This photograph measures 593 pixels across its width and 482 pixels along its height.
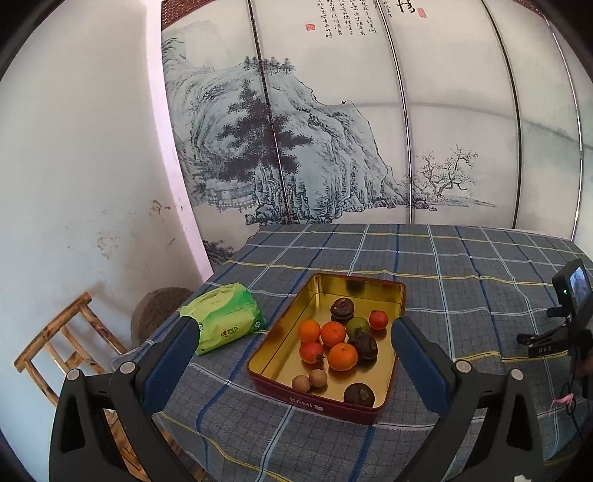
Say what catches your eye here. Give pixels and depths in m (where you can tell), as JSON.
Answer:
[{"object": "wooden stool", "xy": [70, 356]}, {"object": "green tissue pack", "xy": [222, 319], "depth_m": 0.348}, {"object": "painted screen", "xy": [334, 130], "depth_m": 0.731}, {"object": "dark red tin box", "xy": [319, 402], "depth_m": 0.212}]

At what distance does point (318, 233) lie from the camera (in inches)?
29.09

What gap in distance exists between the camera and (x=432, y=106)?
0.579 m

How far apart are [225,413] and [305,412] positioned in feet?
0.344

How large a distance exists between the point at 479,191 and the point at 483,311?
600mm

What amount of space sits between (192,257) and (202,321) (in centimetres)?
91.6

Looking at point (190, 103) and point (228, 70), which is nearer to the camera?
point (228, 70)

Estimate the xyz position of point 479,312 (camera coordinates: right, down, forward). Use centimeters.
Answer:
(33.5, 11.0, 30.4)

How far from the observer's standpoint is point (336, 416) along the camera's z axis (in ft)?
0.713

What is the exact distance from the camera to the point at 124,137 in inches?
27.29

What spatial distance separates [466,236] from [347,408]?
2.086ft

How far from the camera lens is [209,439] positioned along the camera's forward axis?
0.674 ft

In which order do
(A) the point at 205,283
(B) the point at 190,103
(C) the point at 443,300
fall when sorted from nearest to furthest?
(C) the point at 443,300 < (A) the point at 205,283 < (B) the point at 190,103

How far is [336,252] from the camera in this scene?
0.601m

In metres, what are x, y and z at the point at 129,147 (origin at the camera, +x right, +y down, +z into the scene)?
(-0.729, -0.460, 0.732)

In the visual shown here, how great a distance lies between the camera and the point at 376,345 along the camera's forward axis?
290mm

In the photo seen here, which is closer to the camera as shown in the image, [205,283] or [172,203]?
[205,283]

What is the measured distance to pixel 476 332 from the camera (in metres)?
0.271
